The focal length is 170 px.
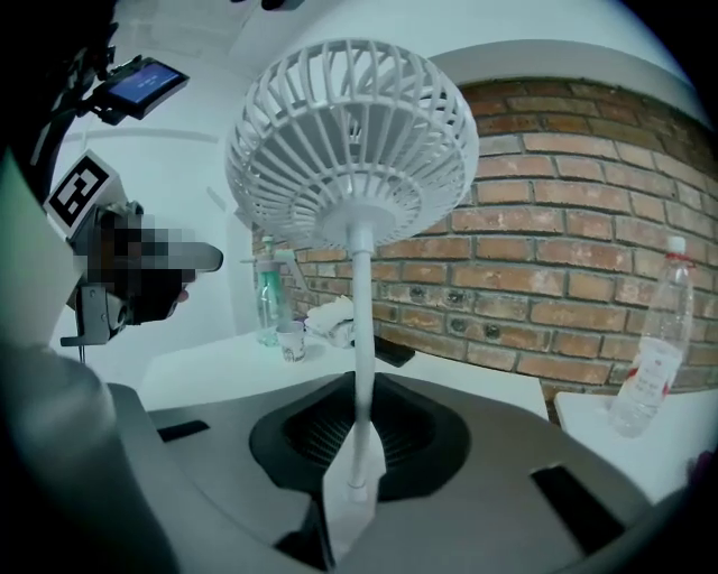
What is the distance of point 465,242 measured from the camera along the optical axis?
1.068ft

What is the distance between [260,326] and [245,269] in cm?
99.2

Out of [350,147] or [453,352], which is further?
[453,352]

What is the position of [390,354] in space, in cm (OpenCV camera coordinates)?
(7.4, 16.5, 40.4)

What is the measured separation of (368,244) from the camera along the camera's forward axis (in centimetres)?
10.4

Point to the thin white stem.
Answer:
(361, 336)

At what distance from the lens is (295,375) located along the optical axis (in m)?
0.329

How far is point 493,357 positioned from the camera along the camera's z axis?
30.4cm

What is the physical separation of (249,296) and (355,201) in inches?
57.12

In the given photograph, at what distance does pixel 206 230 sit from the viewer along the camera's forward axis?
3.216 ft

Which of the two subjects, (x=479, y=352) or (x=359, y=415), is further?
(x=479, y=352)

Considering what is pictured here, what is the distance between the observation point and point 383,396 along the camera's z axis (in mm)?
87

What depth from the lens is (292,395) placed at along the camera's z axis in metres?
0.070

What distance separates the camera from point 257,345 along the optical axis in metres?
0.452

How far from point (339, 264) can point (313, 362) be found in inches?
13.02

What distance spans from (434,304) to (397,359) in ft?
0.520

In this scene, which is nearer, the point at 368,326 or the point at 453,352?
the point at 368,326

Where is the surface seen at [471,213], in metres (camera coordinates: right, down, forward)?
(0.236, -0.161, 0.307)

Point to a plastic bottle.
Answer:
(652, 346)
